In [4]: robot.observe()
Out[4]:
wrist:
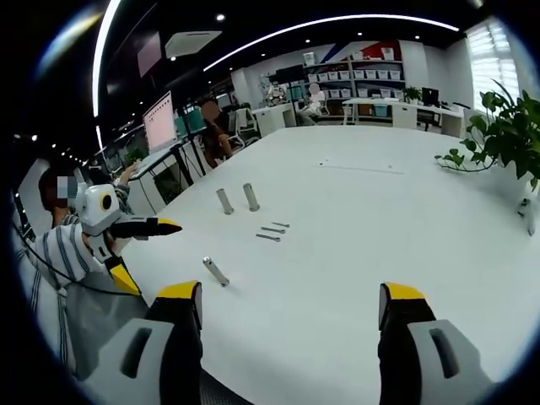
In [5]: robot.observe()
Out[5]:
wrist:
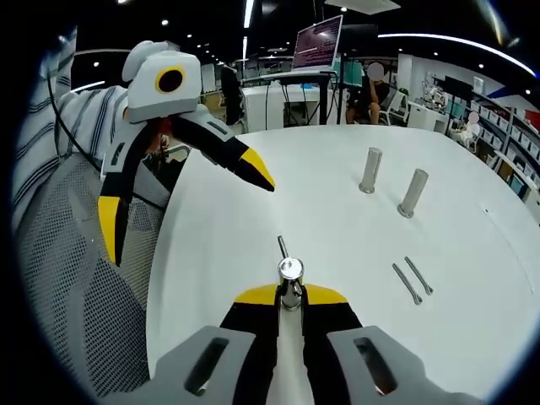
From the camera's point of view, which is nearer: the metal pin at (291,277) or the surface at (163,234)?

the metal pin at (291,277)

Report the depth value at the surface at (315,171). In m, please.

0.29 meters

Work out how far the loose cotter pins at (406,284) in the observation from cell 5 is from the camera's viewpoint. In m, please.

0.13 meters

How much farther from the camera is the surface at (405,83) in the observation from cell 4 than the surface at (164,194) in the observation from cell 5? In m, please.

2.68 meters

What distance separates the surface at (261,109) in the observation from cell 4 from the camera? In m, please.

3.33 meters

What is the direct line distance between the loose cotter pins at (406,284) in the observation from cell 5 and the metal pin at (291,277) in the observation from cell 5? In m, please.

0.13 meters

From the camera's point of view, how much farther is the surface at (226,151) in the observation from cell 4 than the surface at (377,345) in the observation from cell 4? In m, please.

2.02 meters

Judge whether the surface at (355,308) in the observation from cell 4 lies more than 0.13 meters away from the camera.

yes

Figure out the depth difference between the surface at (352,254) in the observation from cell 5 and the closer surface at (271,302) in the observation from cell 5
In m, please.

0.08 meters

